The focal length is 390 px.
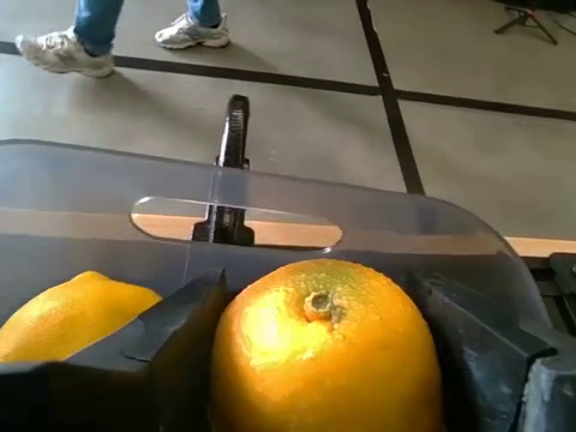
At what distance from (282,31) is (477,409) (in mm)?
2089

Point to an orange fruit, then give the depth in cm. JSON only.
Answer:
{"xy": [317, 324], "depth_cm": 7.2}

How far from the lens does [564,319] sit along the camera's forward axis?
0.577 feet

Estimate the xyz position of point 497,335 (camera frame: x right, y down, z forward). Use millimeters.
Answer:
(36, 21, 67)

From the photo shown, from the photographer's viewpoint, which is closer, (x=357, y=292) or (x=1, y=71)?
(x=357, y=292)

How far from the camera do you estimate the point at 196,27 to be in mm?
1687

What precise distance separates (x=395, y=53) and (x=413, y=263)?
7.053 ft

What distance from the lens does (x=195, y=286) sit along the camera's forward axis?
0.294 ft

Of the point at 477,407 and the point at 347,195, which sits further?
the point at 347,195

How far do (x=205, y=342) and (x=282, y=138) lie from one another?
142.7 centimetres

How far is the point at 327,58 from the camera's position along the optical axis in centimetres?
186.7

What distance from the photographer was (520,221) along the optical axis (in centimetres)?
146.6

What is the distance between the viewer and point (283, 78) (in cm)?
169.9

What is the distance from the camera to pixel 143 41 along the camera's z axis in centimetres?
165.9

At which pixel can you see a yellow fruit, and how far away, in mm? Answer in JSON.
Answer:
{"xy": [75, 318], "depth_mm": 97}

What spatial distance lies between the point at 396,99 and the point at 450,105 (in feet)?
0.896

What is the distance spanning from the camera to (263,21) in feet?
6.425

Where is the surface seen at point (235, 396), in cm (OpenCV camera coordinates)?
(-1.0, 3.3, 7.2)
